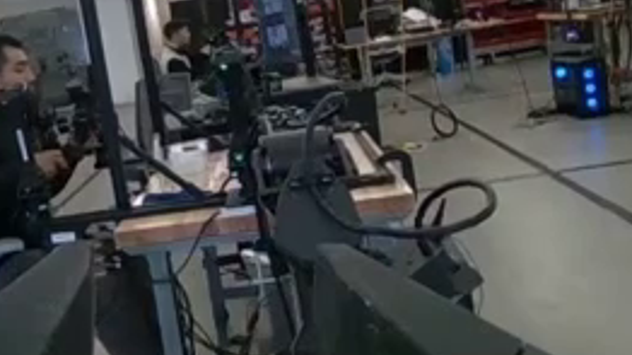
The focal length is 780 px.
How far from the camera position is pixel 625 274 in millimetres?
3657

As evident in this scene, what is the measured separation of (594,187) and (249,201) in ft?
10.707

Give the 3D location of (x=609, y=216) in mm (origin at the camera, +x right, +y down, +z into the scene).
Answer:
(1444, 189, 4412)

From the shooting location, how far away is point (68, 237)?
2.153m

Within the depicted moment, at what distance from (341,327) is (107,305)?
229.5cm

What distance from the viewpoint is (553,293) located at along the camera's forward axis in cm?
353.6

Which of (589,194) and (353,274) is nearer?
(353,274)

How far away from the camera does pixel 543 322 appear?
329.1 centimetres

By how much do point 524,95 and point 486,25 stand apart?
2.507 feet

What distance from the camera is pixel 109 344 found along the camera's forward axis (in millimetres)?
2372

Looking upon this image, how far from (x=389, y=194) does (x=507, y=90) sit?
4.888 meters

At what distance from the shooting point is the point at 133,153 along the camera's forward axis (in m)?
2.180

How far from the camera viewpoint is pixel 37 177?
220.5 cm

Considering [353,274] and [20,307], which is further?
[353,274]

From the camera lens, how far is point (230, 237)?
80.15 inches

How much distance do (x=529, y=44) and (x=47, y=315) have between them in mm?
6585

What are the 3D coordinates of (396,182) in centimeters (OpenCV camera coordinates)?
(19.9, 1.1, 215.5)

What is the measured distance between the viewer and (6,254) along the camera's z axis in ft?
7.706

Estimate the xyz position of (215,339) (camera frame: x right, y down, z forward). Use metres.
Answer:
(-0.362, 0.577, 2.821)

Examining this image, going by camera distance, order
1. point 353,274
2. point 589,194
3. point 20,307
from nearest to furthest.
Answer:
point 20,307
point 353,274
point 589,194

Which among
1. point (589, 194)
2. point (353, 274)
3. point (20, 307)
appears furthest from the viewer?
point (589, 194)

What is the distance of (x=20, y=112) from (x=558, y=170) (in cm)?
381.9
